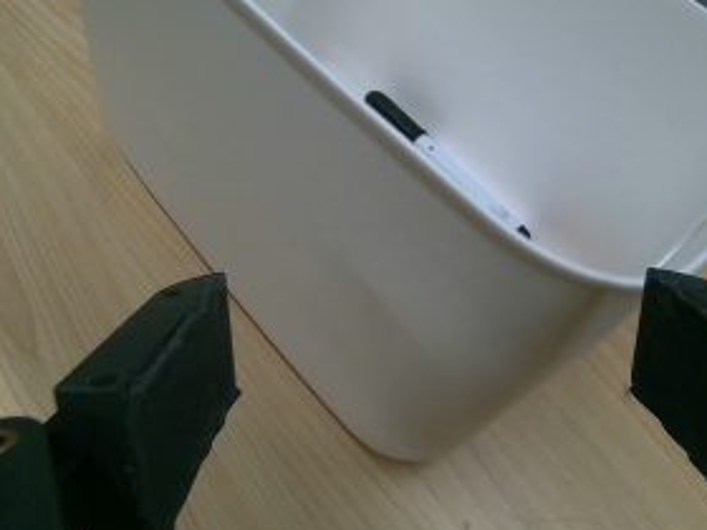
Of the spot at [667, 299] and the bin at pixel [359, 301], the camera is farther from the bin at pixel [359, 301].
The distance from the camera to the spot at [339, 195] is 15 centimetres.
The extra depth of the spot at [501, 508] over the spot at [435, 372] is 7 centimetres.
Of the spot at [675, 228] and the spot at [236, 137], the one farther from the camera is the spot at [675, 228].
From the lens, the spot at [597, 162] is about 27 centimetres away.
